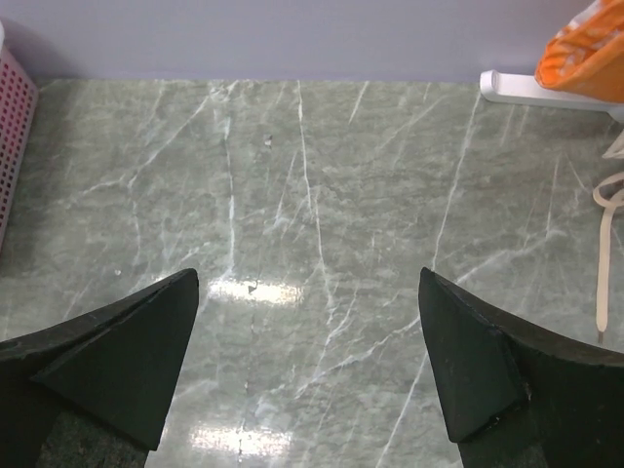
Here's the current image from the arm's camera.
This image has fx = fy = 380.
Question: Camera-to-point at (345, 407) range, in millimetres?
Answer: about 426 millimetres

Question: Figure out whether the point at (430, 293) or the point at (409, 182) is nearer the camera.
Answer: the point at (430, 293)

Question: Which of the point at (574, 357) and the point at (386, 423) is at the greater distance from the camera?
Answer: the point at (386, 423)

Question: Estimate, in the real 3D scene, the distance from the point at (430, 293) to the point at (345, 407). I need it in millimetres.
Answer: about 340 millimetres

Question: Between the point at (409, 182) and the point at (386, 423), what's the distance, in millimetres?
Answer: about 279 millimetres

